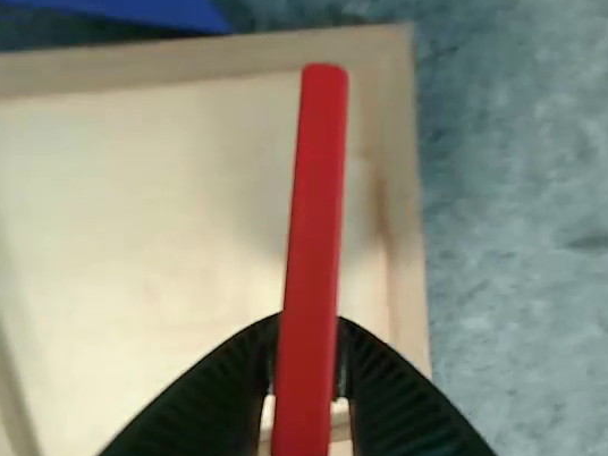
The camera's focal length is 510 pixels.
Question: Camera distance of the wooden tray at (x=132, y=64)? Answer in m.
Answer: 0.120m.

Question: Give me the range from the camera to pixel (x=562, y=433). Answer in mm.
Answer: 173mm.

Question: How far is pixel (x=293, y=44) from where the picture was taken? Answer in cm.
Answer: 12.6cm.

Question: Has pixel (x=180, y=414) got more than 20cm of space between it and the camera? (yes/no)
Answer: No.

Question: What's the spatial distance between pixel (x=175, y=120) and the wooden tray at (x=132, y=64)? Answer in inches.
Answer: 0.6in.

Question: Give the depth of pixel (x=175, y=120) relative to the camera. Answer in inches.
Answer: 5.0in.

